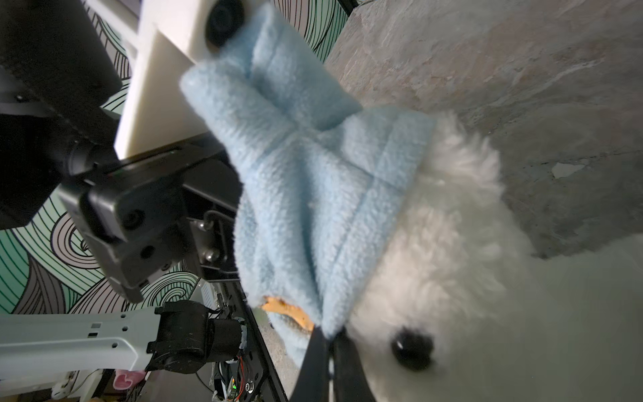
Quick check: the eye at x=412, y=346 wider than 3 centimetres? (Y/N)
N

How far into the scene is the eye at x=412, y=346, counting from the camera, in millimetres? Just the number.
69

